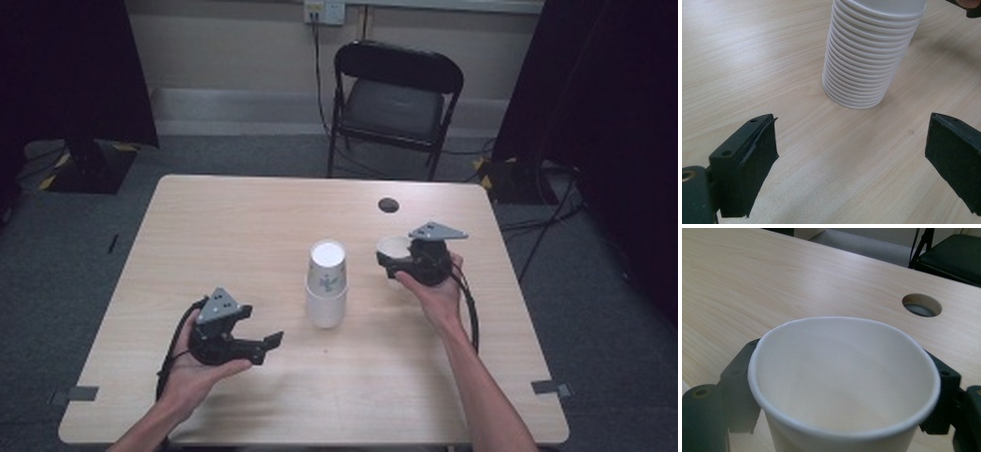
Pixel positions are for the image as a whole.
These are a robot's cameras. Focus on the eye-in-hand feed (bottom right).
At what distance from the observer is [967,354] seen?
228 mm

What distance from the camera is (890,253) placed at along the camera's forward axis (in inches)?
66.49

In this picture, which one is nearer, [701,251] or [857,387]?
[857,387]

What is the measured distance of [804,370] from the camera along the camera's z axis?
0.09 meters

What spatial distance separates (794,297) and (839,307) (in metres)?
0.06

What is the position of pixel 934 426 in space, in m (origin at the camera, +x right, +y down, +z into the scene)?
(0.037, 0.031, 0.077)

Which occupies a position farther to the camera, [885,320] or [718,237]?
[718,237]

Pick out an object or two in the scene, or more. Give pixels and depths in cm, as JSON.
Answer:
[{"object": "single white paper cup", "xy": [843, 386], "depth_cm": 9.8}]

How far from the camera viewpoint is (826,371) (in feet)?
0.32

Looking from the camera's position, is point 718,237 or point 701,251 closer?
point 701,251

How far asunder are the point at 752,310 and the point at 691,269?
167 mm

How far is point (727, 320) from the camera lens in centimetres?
24.0

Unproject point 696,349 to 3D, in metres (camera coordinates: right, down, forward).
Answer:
(-0.148, 0.010, 0.209)

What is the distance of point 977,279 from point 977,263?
11.6 centimetres

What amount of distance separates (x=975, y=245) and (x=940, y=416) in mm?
1156

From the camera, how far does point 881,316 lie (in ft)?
0.86

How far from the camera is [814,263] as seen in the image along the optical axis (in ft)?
1.14

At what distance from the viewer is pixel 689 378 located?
0.18 m
